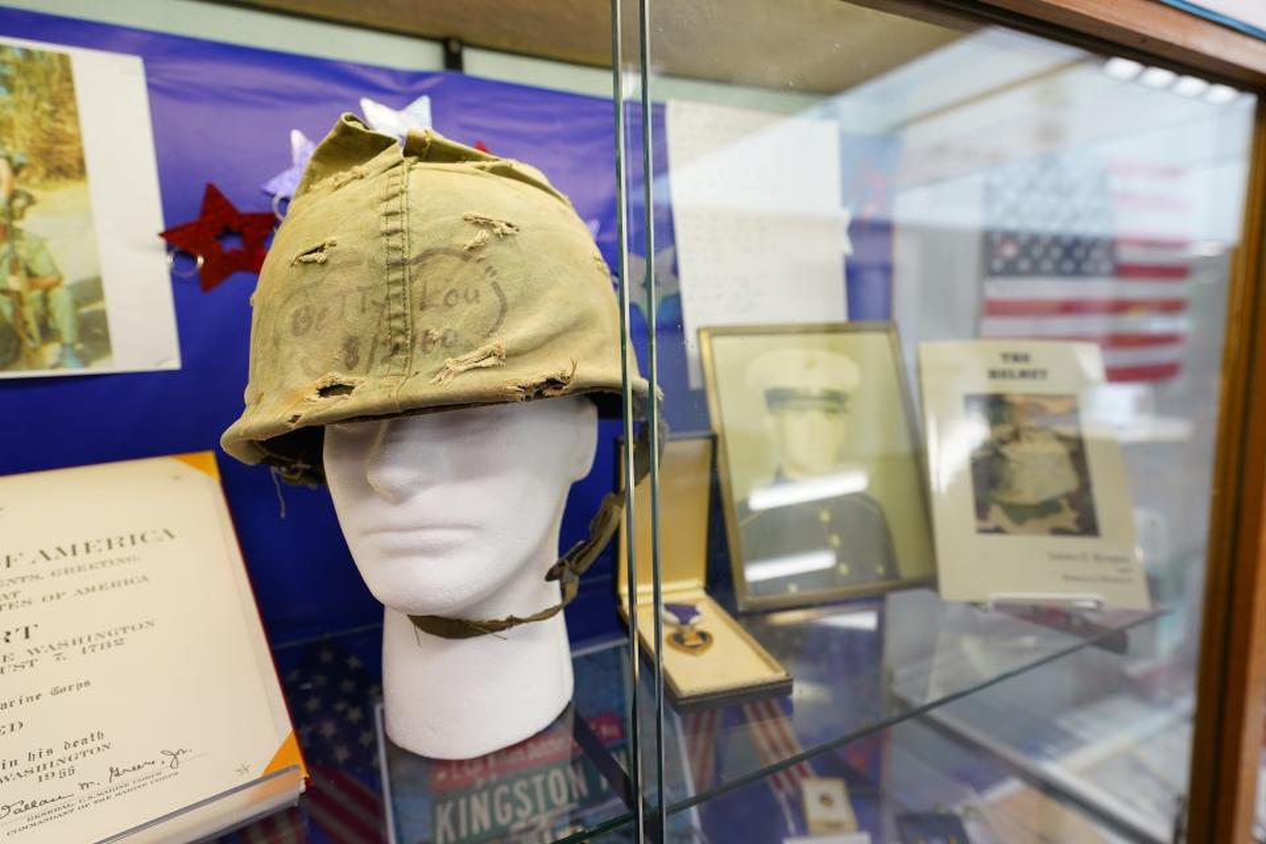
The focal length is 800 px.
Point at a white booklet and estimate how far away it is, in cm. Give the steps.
Position in the image: (1025, 475)
Endpoints: (977, 340), (1070, 602)
Size in the image = sqrt((1070 - 977)^2 + (602 - 340)^2) = 278 px
True size ≈ 25.9 cm
Depth = focal length * true size / size in the image = 800 * 25.9 / 278 = 74.5 cm
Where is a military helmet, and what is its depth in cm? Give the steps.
Position in the image: (426, 305)
Endpoints: (260, 281), (616, 336)
Size in the image = sqrt((616 - 260)^2 + (336 - 281)^2) = 360 px
True size ≈ 21.3 cm
Depth = focal length * true size / size in the image = 800 * 21.3 / 360 = 47.3 cm
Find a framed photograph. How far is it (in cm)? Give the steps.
Position in the image: (815, 460)
Endpoints: (786, 326), (844, 595)
Size in the image = sqrt((844 - 786)^2 + (595 - 326)^2) = 275 px
True size ≈ 25.1 cm
Depth = focal length * true size / size in the image = 800 * 25.1 / 275 = 73.0 cm
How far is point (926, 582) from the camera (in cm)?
73.9
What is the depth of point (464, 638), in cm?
53.7
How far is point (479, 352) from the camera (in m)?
0.456
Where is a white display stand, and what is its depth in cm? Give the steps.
Position in the image: (464, 561)
Endpoints: (462, 410), (470, 756)
Size in the image = sqrt((470 - 462)^2 + (756 - 410)^2) = 346 px
True size ≈ 21.9 cm
Depth = focal length * true size / size in the image = 800 * 21.9 / 346 = 50.6 cm
